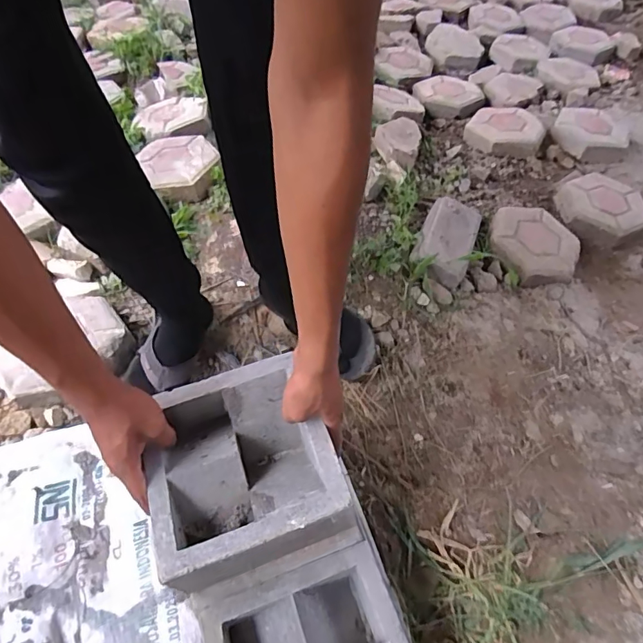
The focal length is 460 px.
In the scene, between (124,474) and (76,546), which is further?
(76,546)

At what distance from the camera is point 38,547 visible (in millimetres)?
641

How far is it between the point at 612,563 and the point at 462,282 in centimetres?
52.5

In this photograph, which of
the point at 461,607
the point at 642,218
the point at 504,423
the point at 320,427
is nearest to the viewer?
the point at 320,427

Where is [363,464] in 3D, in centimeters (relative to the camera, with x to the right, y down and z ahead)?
(6.4, 21.7, 69.9)

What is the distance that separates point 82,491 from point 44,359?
38.2 cm

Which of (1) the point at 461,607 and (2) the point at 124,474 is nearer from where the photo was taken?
(2) the point at 124,474

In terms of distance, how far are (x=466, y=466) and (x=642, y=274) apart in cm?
71.9

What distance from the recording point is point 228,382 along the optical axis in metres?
0.558

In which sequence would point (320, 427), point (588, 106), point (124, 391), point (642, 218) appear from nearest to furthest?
point (124, 391) → point (320, 427) → point (642, 218) → point (588, 106)

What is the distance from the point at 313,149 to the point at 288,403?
10.37 inches

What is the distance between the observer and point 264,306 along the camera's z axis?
890mm

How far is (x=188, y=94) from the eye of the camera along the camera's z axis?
1269 mm

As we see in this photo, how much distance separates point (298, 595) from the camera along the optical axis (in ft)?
1.708

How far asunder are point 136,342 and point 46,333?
1.523 feet

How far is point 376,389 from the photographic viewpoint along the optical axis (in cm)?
77.1

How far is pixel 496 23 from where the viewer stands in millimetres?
1690

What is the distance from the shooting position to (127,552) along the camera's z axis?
0.641 metres

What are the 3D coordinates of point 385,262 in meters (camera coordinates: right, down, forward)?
(0.128, -0.115, 0.902)

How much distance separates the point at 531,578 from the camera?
587 millimetres

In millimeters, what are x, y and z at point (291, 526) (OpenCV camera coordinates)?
(-29, 203, 461)

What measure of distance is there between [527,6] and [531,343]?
1599 millimetres

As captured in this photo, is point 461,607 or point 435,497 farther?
point 435,497
